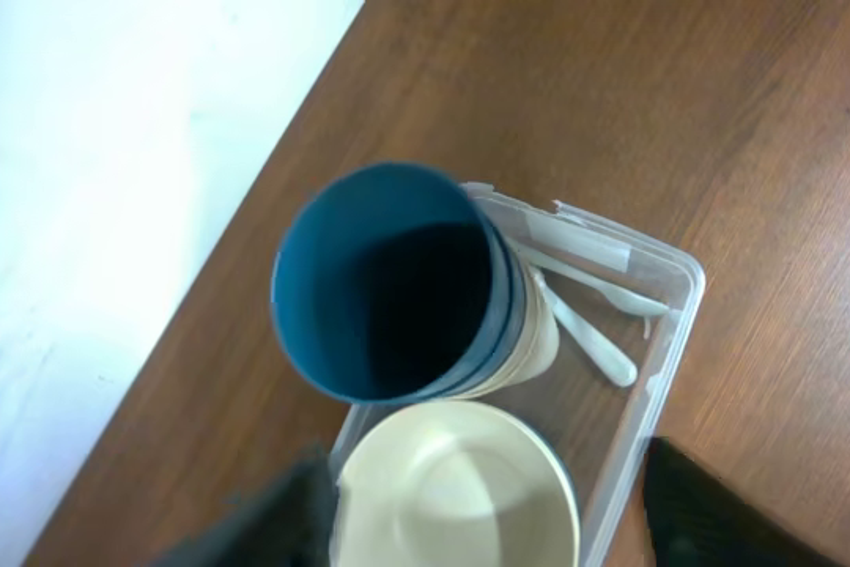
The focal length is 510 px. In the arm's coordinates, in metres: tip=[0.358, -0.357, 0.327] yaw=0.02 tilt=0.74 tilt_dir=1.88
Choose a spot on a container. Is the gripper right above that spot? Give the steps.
Container: at (595, 418)
Where the gripper would land: (594, 426)
Gap right in the picture ≈ 0.002 m
Gap up in the picture ≈ 0.006 m
Picture right, in the arm's axes = (cos(yaw), sin(yaw)) = (cos(0.02), sin(0.02)) = (1.000, 0.020)
Picture up, in the arm's axes = (-sin(yaw), cos(yaw)) = (-0.020, 1.000)
Move = gap right × picture right + gap up × picture up = 0.002 × (1.000, 0.020) + 0.006 × (-0.020, 1.000) = (0.002, 0.006) m
Goal = tip + move = (0.358, -0.357) + (0.002, 0.006) = (0.360, -0.351) m
Distance to move = √(0.002² + 0.006²) = 0.006 m
Lined up (within 0.02 m)? 0.006 < 0.02, so yes
